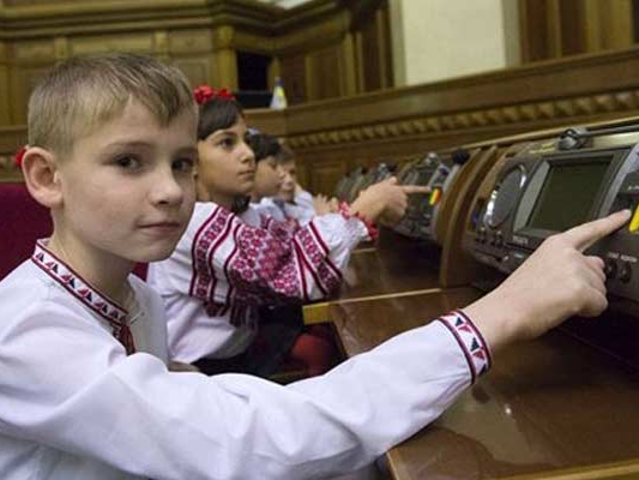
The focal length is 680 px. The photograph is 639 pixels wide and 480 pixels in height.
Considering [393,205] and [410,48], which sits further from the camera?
[410,48]

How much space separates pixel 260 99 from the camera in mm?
5030

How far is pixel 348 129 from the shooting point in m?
3.90

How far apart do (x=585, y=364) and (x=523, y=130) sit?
2.12 meters

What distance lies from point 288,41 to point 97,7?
180cm

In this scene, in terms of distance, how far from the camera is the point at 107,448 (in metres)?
0.59

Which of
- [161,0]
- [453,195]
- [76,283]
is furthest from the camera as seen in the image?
[161,0]

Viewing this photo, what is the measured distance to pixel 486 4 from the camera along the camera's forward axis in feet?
12.4

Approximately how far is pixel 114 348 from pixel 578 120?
2243mm

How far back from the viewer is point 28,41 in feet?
21.9

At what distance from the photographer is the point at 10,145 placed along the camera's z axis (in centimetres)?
529

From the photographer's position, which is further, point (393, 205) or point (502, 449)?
point (393, 205)

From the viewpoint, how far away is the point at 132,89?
28.8 inches

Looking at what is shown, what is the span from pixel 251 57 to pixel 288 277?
603cm

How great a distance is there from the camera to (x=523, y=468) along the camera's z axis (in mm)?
474

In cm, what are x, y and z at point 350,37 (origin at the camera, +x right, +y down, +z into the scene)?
(28, -180, 608)

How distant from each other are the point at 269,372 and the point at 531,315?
1.03 metres

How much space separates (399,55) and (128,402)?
3865 mm

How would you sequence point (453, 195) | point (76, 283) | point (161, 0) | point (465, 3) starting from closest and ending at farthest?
point (76, 283) < point (453, 195) < point (465, 3) < point (161, 0)

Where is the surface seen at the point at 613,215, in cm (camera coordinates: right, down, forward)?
(28, -2, 64)

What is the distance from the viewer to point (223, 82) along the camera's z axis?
668cm

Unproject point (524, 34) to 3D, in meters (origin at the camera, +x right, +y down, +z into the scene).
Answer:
(1.17, -1.17, 3.86)

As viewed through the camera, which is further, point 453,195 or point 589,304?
point 453,195
